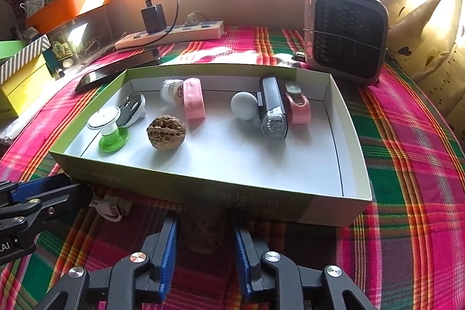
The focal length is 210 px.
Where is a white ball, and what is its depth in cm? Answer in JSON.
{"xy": [244, 103], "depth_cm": 17.6}
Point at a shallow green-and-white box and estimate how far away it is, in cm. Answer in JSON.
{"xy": [311, 177], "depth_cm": 14.0}
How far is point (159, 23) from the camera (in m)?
0.383
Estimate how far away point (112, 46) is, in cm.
45.8
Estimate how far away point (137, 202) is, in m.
0.151
